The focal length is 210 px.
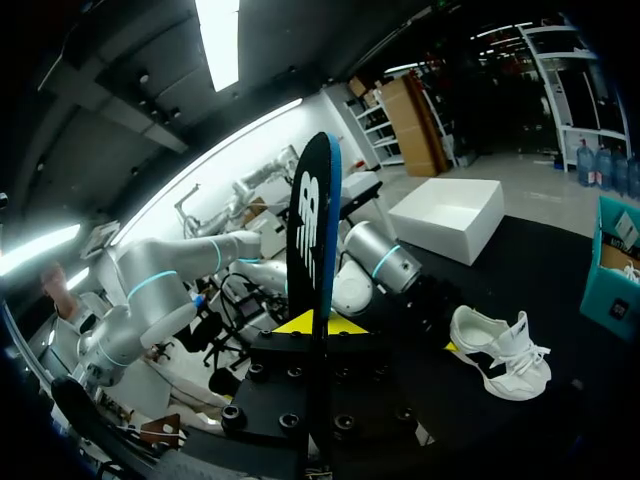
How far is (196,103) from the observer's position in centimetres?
291.2

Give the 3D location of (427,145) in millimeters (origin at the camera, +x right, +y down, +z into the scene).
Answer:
(1703, -1458, 2887)

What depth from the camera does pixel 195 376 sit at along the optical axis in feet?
6.214

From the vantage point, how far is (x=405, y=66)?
10.534 feet

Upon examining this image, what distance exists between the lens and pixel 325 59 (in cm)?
371.0

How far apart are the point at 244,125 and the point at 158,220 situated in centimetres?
300.6

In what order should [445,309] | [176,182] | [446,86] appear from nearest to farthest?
[445,309] → [446,86] → [176,182]

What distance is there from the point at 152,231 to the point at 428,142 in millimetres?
6051

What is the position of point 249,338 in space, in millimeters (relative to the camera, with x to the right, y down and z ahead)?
(-698, 991, 1793)

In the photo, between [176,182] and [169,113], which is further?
[176,182]

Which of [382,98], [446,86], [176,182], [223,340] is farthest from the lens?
[176,182]

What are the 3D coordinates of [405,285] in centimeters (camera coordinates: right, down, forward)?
(18.0, 10.6, 42.1)

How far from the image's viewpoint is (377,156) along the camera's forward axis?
4921mm

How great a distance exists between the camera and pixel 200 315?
211.7 centimetres

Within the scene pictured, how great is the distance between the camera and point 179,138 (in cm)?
319.1

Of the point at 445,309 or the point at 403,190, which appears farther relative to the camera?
the point at 403,190

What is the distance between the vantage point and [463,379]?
294 mm

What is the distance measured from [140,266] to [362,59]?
508.5 cm

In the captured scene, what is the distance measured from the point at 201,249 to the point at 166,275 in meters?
0.143

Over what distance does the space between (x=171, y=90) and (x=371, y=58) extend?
3.906 m

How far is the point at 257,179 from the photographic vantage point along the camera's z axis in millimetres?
1452

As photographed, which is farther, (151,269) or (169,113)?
(169,113)

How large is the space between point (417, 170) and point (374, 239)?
3518 mm
